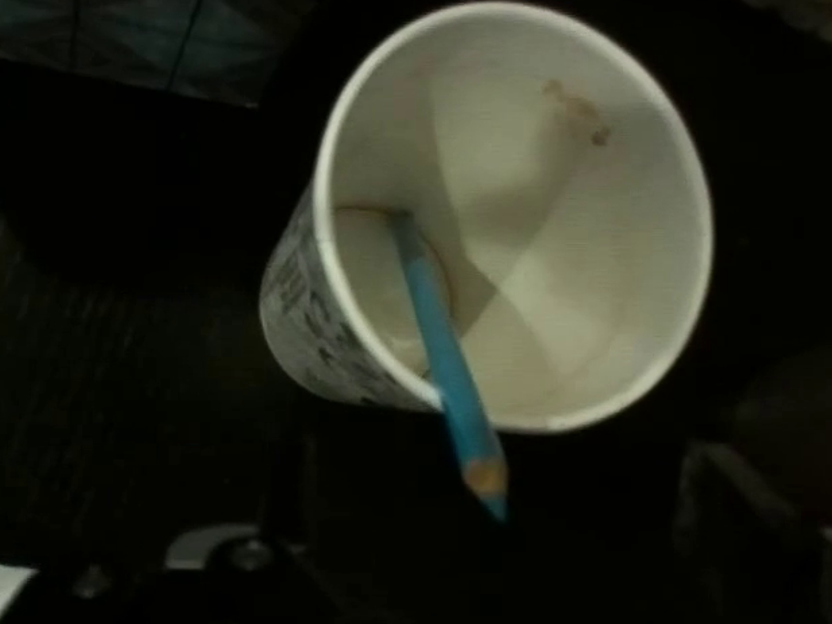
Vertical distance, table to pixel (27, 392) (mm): 0
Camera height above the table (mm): 285
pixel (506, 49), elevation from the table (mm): 101
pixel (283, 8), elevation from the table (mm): 65
